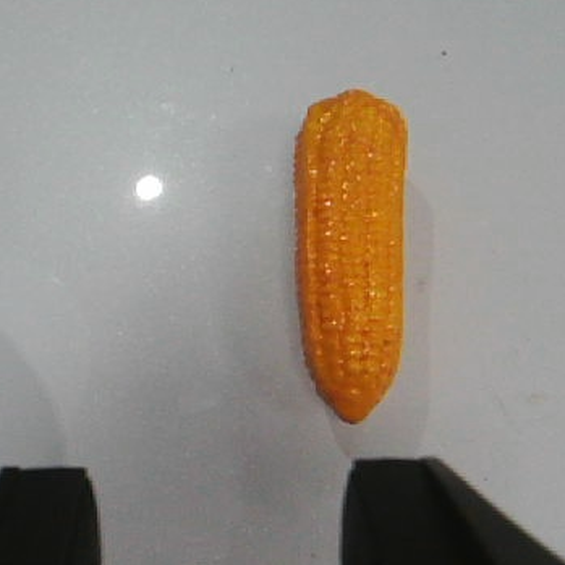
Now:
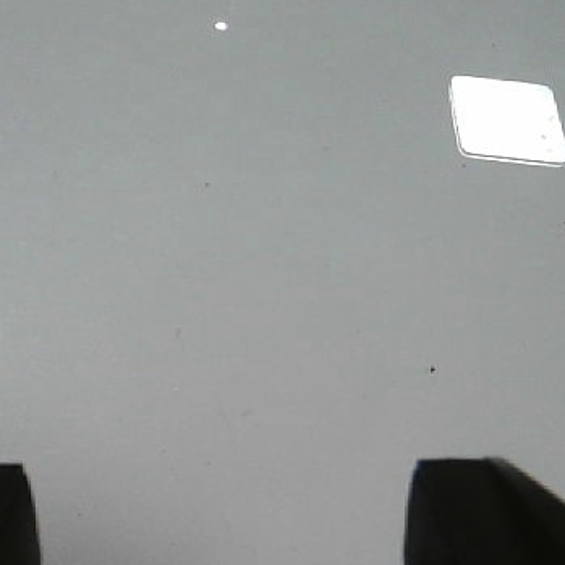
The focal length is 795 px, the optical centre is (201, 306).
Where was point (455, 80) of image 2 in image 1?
out of view
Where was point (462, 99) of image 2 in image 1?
out of view
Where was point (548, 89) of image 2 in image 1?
out of view
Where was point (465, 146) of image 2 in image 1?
out of view
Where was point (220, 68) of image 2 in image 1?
out of view
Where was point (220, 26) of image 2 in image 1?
out of view
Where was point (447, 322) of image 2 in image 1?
out of view
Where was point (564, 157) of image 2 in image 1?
out of view
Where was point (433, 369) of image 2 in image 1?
out of view
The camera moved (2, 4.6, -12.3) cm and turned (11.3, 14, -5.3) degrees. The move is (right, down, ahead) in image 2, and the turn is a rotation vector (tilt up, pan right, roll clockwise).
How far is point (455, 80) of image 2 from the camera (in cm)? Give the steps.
Match in image 1: out of view, so can't triangulate
Estimated depth ≈ 62.0 cm
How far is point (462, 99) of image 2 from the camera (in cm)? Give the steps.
Match in image 1: out of view, so can't triangulate
Estimated depth ≈ 60.9 cm
